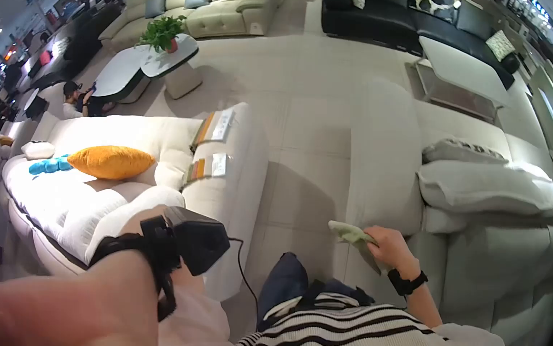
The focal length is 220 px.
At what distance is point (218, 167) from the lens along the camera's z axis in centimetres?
97.7

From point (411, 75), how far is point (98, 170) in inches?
106.82

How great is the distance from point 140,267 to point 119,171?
3.637 ft

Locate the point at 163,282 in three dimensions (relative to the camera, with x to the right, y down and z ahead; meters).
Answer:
(-0.069, 0.068, 0.113)

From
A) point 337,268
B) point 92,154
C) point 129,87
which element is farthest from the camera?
point 129,87

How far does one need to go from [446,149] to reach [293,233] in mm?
1037

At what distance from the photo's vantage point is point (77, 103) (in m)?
1.86

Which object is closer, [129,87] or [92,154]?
[92,154]

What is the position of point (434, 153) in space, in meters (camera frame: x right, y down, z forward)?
(0.829, -0.097, 0.944)

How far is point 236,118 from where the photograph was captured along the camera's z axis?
1.11 m

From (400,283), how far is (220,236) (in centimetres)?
46.3

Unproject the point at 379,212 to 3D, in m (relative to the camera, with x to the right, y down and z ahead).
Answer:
(0.460, 0.178, 0.902)

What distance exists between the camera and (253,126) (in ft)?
3.87

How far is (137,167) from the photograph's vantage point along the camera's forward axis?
1.04 metres

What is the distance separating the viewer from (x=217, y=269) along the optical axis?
90.6 centimetres

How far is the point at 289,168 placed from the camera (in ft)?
5.08

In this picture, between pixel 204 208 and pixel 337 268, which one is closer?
pixel 204 208

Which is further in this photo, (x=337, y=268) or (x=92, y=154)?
(x=337, y=268)

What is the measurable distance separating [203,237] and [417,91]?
7.955 ft

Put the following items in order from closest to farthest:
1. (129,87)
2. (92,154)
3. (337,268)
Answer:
(92,154) → (337,268) → (129,87)

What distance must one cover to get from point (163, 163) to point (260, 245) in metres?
0.80

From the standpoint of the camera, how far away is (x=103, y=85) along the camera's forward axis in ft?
5.62

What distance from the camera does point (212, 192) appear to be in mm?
963
